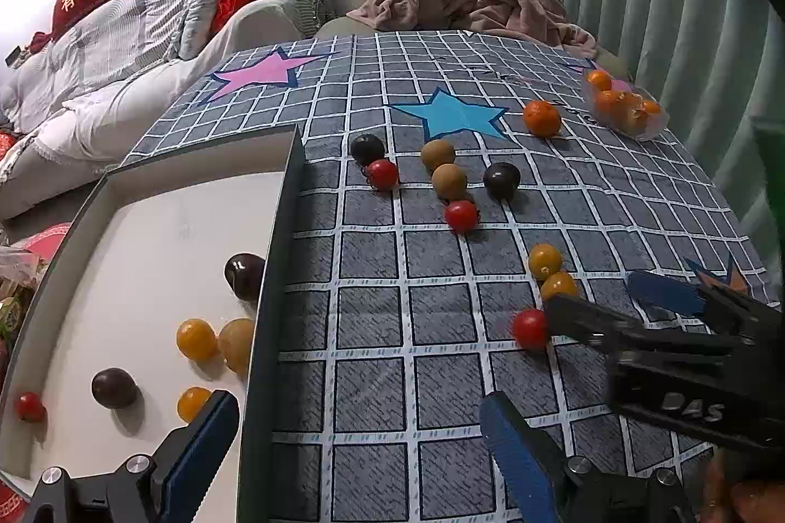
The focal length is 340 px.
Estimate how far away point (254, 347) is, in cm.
13.8
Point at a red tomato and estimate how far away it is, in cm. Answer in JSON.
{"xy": [530, 329], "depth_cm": 15.3}
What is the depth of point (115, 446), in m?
0.146
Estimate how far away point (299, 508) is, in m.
0.132
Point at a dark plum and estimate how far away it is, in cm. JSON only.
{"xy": [244, 275], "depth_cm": 17.6}
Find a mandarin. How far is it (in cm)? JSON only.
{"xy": [542, 117], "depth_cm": 24.8}
